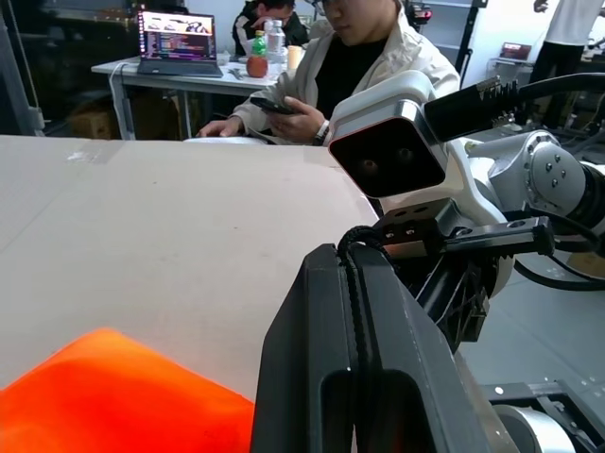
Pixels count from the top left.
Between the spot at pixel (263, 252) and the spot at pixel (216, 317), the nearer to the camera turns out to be the spot at pixel (216, 317).
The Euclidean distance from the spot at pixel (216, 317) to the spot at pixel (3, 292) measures 17.3cm.
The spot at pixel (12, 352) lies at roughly 24.9cm from the camera.
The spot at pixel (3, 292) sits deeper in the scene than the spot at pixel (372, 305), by 22.7cm.
